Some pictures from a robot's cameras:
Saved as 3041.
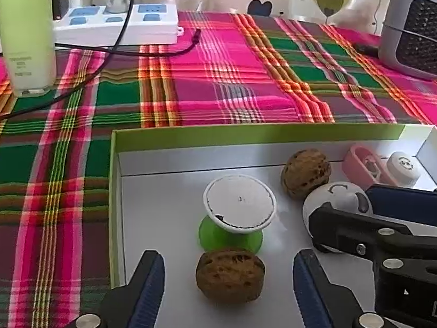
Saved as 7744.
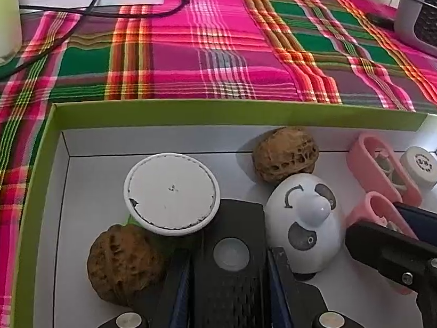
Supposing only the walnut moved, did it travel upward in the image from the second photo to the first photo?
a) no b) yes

a

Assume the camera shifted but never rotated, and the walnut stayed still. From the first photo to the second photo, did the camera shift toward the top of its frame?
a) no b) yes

a

